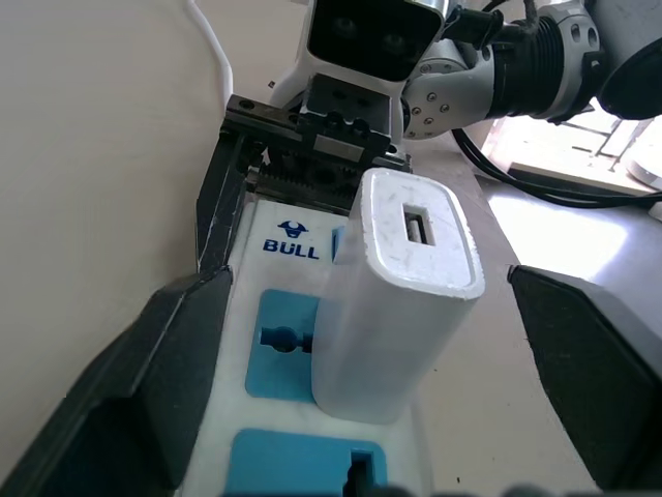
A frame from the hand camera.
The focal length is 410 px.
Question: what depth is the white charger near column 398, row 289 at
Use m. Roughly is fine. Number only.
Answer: 0.08

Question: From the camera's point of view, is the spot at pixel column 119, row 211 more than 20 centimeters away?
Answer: No.

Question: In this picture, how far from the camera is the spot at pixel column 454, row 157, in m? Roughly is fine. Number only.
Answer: 0.30

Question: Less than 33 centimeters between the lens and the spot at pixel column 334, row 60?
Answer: Yes.

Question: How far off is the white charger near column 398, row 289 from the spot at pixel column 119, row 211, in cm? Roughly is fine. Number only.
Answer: 14

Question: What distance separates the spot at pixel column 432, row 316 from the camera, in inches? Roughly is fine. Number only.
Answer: 3

